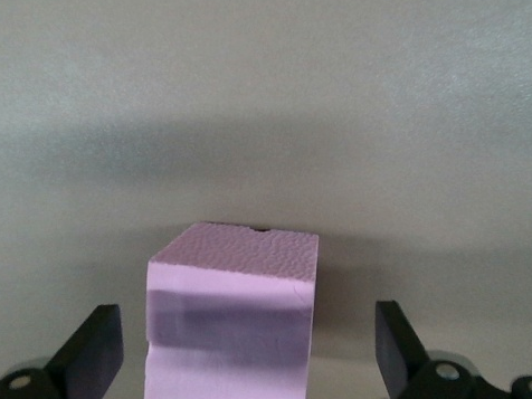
Which way is the pale pink block at (237,322) from the fingertips, left or right, and how far? I need it in centimetres.
=> 0.3 left
